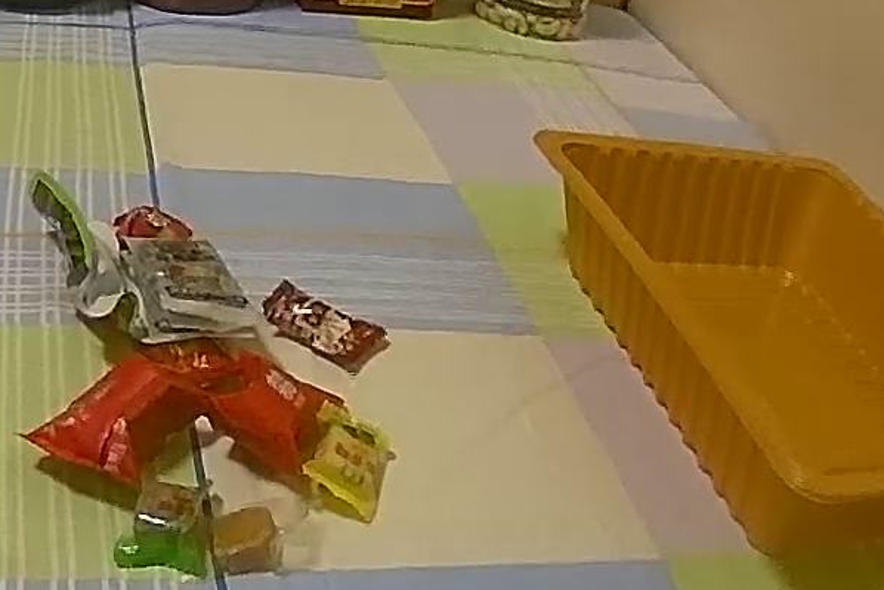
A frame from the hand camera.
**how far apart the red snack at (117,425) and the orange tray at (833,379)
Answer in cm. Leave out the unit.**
37.6

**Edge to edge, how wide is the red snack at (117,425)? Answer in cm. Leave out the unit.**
5.0

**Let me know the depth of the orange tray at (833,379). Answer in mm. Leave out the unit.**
537

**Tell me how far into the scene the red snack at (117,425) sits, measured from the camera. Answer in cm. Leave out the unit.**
39.6

